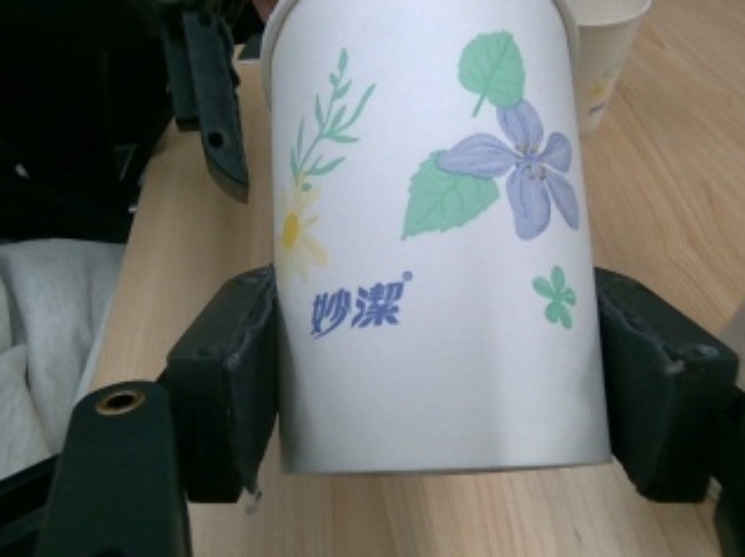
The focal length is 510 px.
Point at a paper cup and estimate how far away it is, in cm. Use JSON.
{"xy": [443, 375], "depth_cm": 7.2}
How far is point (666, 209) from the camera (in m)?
0.29
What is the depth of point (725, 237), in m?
0.27
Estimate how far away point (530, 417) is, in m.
0.07
